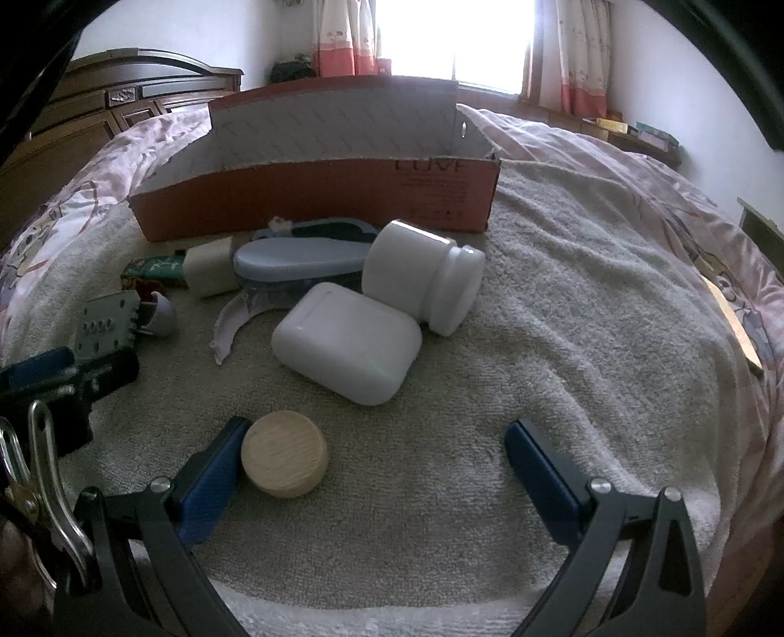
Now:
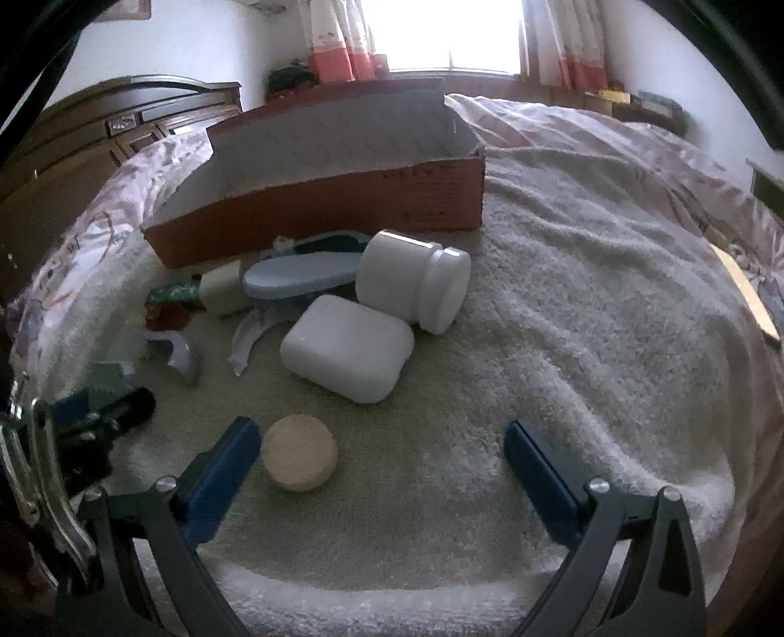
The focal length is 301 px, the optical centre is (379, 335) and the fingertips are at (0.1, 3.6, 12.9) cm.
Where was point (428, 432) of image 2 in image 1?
[433, 440]
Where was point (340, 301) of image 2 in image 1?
[343, 290]
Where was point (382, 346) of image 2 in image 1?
[388, 343]
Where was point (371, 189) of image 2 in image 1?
[379, 179]
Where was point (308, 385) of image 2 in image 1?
[304, 382]
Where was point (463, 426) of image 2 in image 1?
[470, 434]
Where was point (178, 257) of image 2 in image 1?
[162, 230]
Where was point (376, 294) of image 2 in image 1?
[384, 286]
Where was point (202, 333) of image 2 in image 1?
[180, 314]
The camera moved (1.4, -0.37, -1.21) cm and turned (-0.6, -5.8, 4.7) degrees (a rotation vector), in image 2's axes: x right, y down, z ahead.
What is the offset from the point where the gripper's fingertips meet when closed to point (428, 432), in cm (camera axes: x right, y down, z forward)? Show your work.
Match in image 1: (433, 440)
Lens distortion: small
With the camera's turn undone = (433, 440) rotated by (0.6, 5.8, -4.7) degrees = (473, 433)
Disparity in x = 473 - 428 = 45 px
Pixels from centre = 473 - 379 = 94 px
Depth = (focal length * move right - pixels from centre * move ahead) / disparity = (301 * 1.4 - 94 * (-1.21)) / 45 = (421.4 - (-113.74)) / 45 = 535.14 / 45 = 11.9 cm
Right of the camera ≈ 2.1 cm
Down from the camera ≈ 4.0 cm
Offset = (right, down, depth) - fingertips = (2.1, 4.0, 11.9) - (0.1, 3.6, 12.9) = (2.0, 0.4, -1.0) cm
Would closing now pinch that exact spot? yes
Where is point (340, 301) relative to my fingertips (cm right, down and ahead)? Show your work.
Match in image 1: (343, 290)
Lens distortion: small
With the camera's turn undone = (343, 290) rotated by (0.6, 5.8, -4.7) degrees = (370, 289)
Disparity in x = 370 - 340 = 30 px
Pixels from centre = 370 - 379 = -9 px
Depth = (focal length * move right - pixels from centre * move ahead) / disparity = (301 * 1.4 - (-9) * (-1.21)) / 30 = (421.4 - 10.89) / 30 = 410.51 / 30 = 13.7 cm
Right of the camera = (x - centre x) * depth / focal length = (340 - 379) * 13.7 / 301 = -1.8 cm
Down from the camera = (y - centre y) * depth / focal length = (301 - 335) * 13.7 / 301 = -1.5 cm
Offset = (right, down, depth) - fingertips = (-1.8, -1.5, 13.7) - (0.1, 3.6, 12.9) = (-1.9, -5.1, 0.8) cm
Would closing now pinch that exact spot? no
